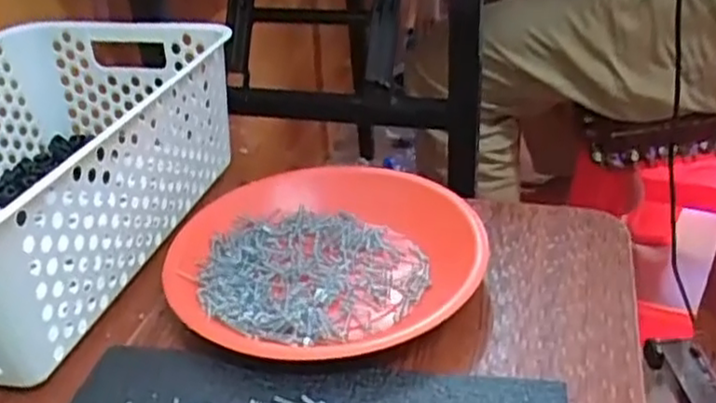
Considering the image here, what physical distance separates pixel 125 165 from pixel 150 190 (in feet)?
0.122

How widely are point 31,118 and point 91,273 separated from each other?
244 millimetres

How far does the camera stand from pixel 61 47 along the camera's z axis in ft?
1.870

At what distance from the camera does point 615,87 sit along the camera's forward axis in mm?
726

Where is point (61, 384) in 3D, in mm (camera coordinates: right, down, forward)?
(-164, 101, 384)

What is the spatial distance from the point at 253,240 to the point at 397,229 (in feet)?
0.320

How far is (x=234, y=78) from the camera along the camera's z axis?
2.402 feet

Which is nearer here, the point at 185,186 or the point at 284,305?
the point at 284,305

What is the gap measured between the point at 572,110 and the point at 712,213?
0.439 meters

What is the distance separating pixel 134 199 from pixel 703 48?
0.588m

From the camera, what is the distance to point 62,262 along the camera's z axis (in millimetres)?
372

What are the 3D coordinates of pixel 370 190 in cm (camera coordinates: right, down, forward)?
(0.9, -0.8, 49.2)

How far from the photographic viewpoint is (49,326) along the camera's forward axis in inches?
14.76

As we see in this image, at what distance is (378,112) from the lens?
0.703m

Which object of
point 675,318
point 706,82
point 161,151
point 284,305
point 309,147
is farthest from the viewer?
point 309,147

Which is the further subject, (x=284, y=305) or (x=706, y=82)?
(x=706, y=82)

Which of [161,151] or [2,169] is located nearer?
[161,151]

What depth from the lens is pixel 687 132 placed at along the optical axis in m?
0.770

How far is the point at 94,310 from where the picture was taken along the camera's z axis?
16.27 inches

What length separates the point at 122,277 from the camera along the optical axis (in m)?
0.439

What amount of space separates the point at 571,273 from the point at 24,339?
322 millimetres

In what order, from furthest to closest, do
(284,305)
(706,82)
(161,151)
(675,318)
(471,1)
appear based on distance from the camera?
(675,318) → (706,82) → (471,1) → (161,151) → (284,305)

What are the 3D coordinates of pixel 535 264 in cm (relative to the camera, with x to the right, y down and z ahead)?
(11.6, 4.1, 45.5)
